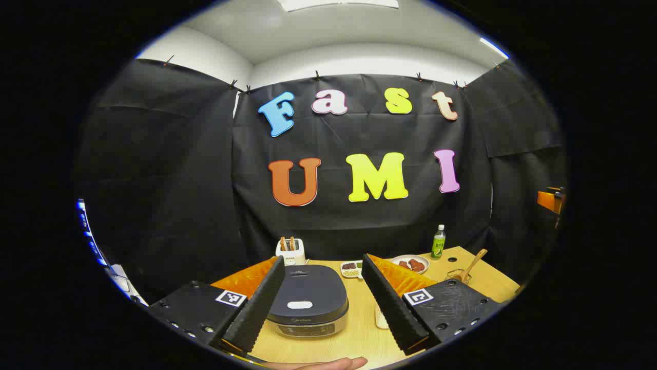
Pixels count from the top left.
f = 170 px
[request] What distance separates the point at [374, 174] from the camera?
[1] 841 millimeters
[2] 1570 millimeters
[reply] 1
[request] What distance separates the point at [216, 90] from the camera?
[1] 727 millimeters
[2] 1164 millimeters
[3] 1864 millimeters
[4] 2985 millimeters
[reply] 1
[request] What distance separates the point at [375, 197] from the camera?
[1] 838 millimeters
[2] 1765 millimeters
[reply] 1
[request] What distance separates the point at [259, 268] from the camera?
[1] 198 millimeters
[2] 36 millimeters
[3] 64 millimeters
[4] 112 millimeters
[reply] 4
